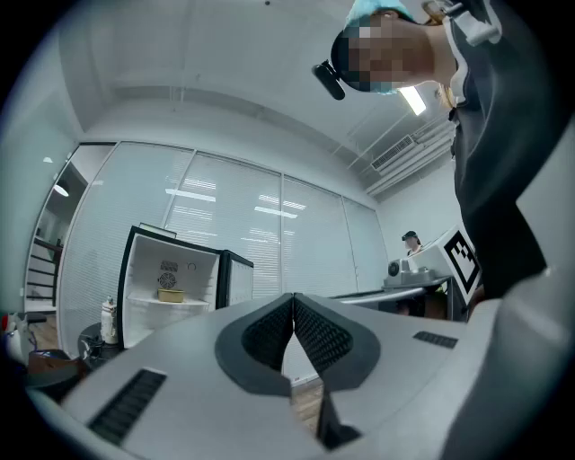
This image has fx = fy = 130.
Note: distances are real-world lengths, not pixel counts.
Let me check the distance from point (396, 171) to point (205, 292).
3.27m
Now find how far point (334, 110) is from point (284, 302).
2.66m
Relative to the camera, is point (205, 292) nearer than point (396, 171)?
yes
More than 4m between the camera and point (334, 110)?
no
